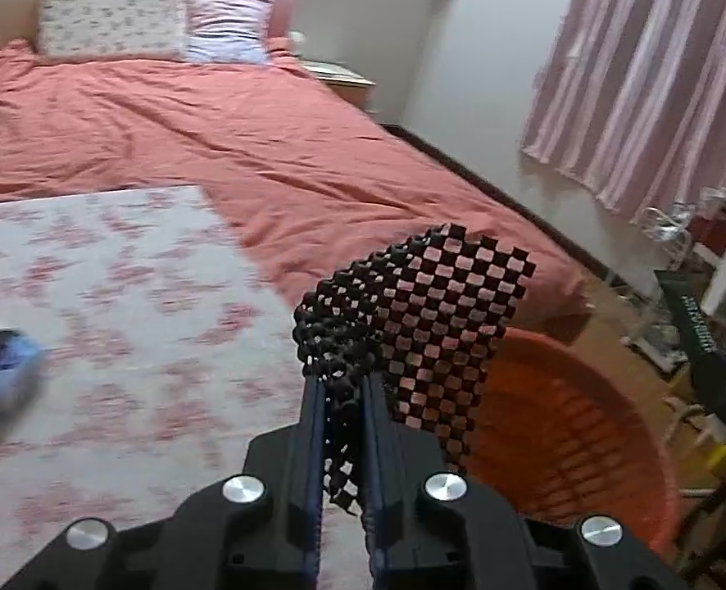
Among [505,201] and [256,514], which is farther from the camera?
[505,201]

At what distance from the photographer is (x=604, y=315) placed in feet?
6.972

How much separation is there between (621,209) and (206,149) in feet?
6.285

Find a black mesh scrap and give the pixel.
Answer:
(420, 327)

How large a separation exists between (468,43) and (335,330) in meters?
3.156

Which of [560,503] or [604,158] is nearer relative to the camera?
[560,503]

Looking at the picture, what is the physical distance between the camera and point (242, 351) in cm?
35.8

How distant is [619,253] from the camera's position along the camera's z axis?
2.353 m

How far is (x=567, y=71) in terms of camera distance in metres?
2.301

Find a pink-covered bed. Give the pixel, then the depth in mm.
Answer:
(216,129), 1409 mm

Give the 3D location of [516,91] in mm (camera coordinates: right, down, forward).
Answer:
(890, -1155, 2636)

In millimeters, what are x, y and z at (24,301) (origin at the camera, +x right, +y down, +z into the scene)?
(-257, 7, 323)

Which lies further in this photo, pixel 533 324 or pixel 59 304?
pixel 533 324

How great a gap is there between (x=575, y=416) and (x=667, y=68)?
85.77 inches

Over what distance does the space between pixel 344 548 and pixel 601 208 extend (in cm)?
253.7

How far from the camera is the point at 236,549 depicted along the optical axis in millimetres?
68

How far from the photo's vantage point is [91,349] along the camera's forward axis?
31.2cm

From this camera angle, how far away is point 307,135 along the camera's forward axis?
154.5cm

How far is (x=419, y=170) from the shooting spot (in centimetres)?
153.2
